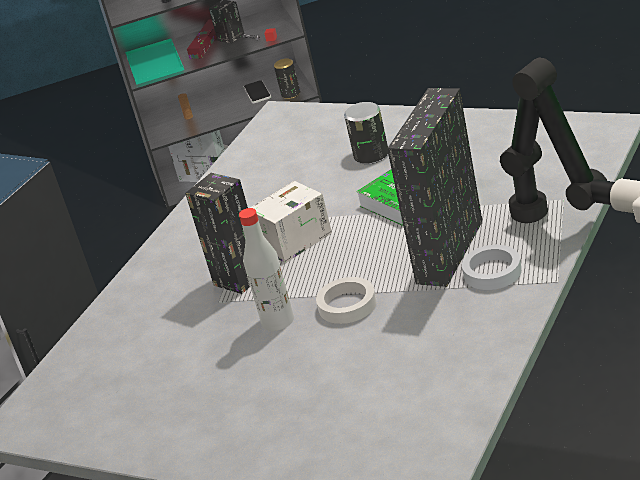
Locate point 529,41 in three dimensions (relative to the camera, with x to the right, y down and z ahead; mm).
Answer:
(780, -739, 5198)

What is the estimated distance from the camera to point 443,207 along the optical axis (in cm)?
242.0

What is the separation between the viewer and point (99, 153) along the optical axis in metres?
5.171

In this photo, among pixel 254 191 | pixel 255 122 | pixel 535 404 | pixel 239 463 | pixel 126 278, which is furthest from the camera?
pixel 535 404

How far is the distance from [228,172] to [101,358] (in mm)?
617

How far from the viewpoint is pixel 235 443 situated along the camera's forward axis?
223.4cm

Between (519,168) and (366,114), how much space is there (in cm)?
42.8

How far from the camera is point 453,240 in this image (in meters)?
2.474

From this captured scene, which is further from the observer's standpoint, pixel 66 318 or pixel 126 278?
pixel 66 318

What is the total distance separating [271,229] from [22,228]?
1.085m

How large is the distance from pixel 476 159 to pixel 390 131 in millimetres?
244

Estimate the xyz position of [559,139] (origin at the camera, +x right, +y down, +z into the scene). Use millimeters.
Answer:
(416, -175, 2426)

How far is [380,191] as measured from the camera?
2704 millimetres

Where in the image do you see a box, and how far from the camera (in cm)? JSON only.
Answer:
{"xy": [293, 219], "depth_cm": 260.8}

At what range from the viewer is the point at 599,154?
2721 millimetres

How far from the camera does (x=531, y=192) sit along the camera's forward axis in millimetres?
2551

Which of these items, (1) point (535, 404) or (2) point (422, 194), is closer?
(2) point (422, 194)

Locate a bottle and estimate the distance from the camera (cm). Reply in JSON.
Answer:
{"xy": [265, 275], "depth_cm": 239.8}

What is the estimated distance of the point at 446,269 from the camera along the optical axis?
8.045 feet
